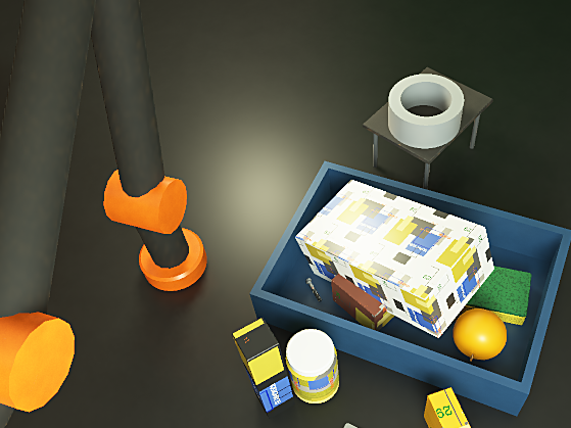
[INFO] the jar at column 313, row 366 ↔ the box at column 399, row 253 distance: 18 cm
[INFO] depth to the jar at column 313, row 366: 77 cm
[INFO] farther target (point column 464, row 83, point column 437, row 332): point column 464, row 83
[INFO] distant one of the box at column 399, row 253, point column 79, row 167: point column 79, row 167
